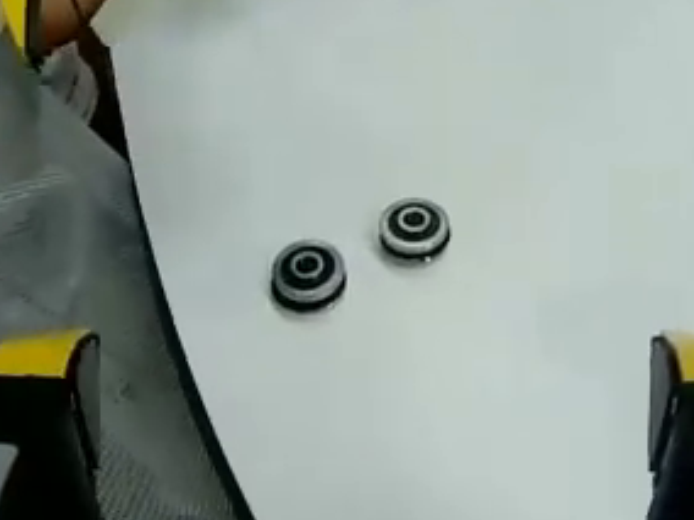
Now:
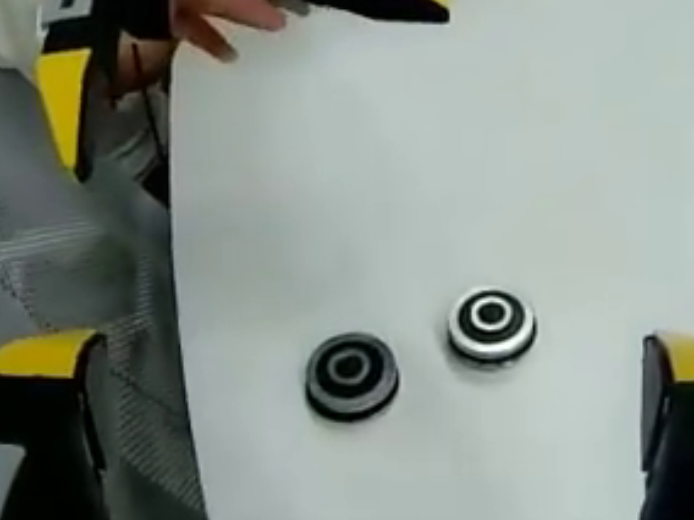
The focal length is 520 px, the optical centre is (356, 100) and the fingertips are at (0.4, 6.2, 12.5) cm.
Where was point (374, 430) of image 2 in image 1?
[330, 317]
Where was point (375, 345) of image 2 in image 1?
[326, 248]
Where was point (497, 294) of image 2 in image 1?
[418, 205]
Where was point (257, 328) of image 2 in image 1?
[222, 236]
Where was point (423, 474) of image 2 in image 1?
[373, 347]
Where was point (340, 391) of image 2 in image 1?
[300, 284]
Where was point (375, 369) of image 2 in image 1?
[327, 267]
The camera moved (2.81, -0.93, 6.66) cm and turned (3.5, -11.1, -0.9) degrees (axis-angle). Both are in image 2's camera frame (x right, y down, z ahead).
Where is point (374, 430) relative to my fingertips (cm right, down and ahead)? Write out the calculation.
Same point in image 1: (330, 317)
Lens distortion: too large to triangulate
Depth ≈ 20.0 cm
Right of the camera ≈ 0.8 cm
Down from the camera ≈ 14.8 cm
Offset = (right, down, depth) - fingertips = (0.8, 14.8, 20.0) - (0.4, 6.2, 12.5) = (0.4, 8.6, 7.5) cm
If I closed now, would that point be between the fingertips? no
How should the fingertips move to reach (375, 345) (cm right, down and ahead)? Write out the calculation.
Same point in image 1: (326, 248)
Lens distortion: too large to triangulate
Depth ≈ 22.0 cm
Right of the camera ≈ 0.8 cm
Down from the camera ≈ 11.2 cm
Offset = (right, down, depth) - fingertips = (0.8, 11.2, 22.0) - (0.4, 6.2, 12.5) = (0.4, 5.0, 9.5) cm
If I closed now, would that point be between the fingertips? no
